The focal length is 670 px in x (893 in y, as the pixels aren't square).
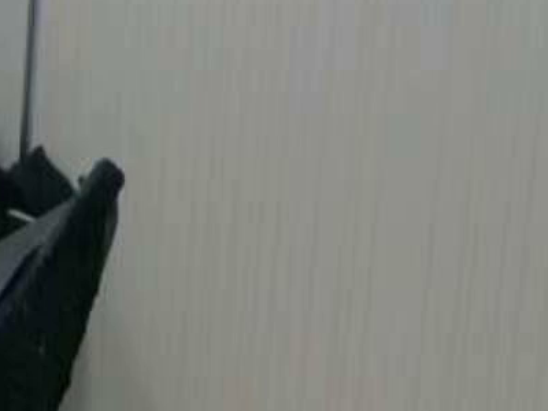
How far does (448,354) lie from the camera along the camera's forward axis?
1.007 m

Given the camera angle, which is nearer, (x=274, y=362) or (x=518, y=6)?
(x=518, y=6)

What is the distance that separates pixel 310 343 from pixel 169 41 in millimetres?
445

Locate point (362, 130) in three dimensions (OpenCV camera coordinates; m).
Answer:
(0.140, -0.087, 1.042)

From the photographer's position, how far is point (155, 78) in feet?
3.838

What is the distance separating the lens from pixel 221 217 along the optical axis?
1138mm

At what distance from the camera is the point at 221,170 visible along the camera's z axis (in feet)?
3.720

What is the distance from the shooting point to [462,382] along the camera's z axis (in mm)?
1001

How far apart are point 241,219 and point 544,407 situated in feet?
1.724

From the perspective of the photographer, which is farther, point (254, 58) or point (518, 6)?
point (254, 58)

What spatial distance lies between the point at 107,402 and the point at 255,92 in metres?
0.497

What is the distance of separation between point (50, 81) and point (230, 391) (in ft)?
1.716

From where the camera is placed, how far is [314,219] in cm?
107.8

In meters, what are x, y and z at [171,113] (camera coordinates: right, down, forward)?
(-0.168, -0.116, 1.161)

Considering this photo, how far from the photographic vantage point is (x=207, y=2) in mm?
1128

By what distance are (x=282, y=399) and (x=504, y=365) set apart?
362 millimetres

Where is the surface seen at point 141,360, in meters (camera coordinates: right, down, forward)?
(-0.226, 0.204, 1.205)

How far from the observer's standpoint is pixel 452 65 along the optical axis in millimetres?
986

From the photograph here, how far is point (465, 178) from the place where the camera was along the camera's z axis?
3.236 ft

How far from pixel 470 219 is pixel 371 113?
0.196m
